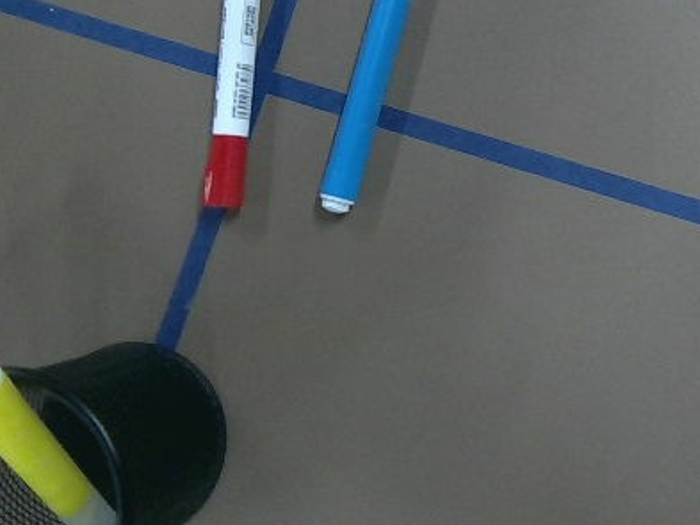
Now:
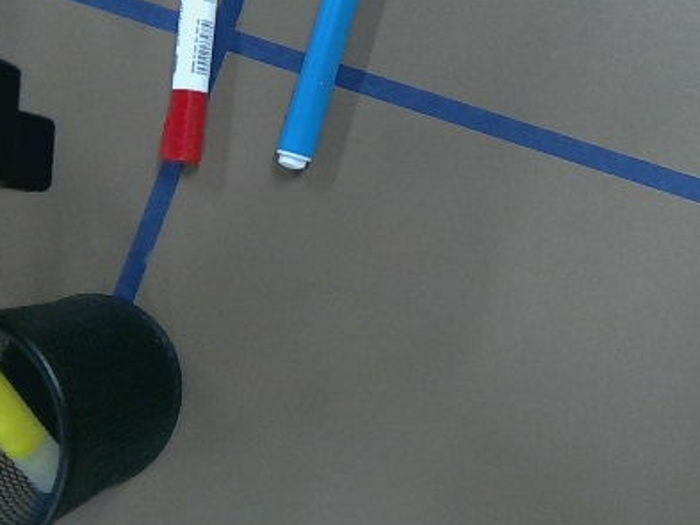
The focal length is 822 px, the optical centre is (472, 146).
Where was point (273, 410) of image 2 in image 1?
[321, 457]
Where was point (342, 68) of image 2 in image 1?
[385, 109]
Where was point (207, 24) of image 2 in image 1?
[247, 67]
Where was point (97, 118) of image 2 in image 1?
[136, 163]
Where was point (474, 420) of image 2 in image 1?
[525, 465]
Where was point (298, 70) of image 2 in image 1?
[340, 112]
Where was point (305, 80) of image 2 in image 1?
[347, 123]
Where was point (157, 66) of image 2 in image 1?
[196, 111]
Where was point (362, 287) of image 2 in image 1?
[408, 331]
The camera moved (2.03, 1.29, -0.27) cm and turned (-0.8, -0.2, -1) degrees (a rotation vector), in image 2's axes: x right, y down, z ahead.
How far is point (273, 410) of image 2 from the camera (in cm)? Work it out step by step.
Match in image 1: (321, 457)
Lens distortion: small
With the camera's turn undone = (321, 457) rotated by (0.8, 0.2, 1) degrees = (319, 441)
Parallax in x = 319 - 273 = 46 px
Pixels from centre = 319 - 472 = -153 px
Depth = (focal length * move right - pixels from centre * move ahead) / parallax = (822 * 2.03 - (-153) * (-0.27)) / 46 = (1668.66 - 41.31) / 46 = 1627.35 / 46 = 35.4 cm
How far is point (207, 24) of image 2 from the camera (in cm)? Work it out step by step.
Match in image 1: (247, 67)
Lens distortion: small
With the camera's turn undone = (247, 67) rotated by (0.8, 0.2, 1) degrees = (251, 52)
Parallax in x = 251 - 207 = 44 px
Pixels from centre = 251 - 472 = -221 px
Depth = (focal length * move right - pixels from centre * move ahead) / parallax = (822 * 2.03 - (-221) * (-0.27)) / 44 = (1668.66 - 59.67) / 44 = 1608.99 / 44 = 36.6 cm
